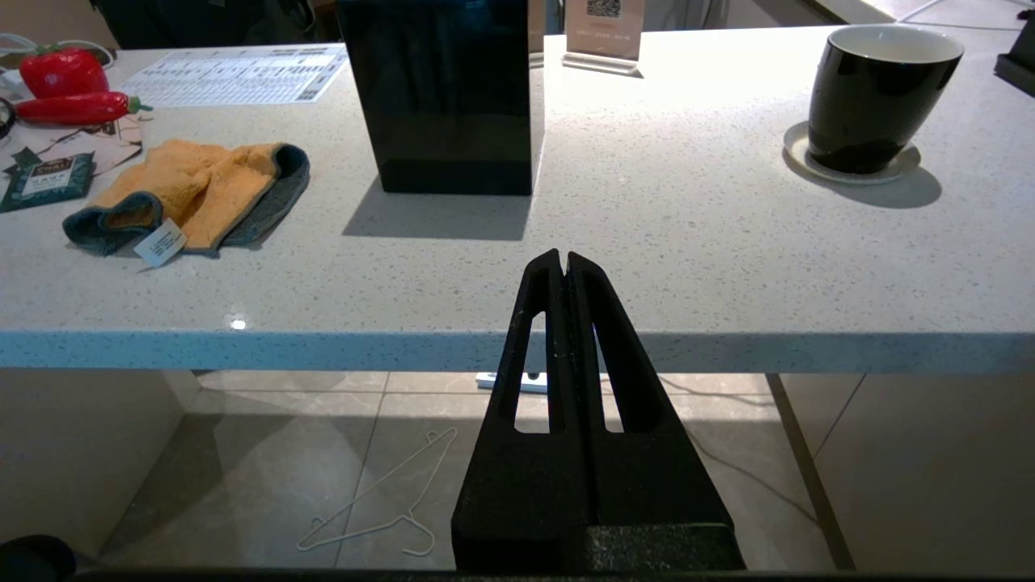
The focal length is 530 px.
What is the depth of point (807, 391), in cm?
125.4
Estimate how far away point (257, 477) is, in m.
1.289
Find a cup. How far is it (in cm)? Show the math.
Pixel: (877, 98)
Edge pixels: (815, 77), (922, 123)
Apparent size = sqrt((922 - 815)^2 + (123 - 77)^2) = 116 px
Physical size: about 9.0 cm
Distance from the camera = focal length * physical size / apparent size = 530 * 9.0 / 116 = 41.1 cm
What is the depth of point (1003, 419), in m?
0.681
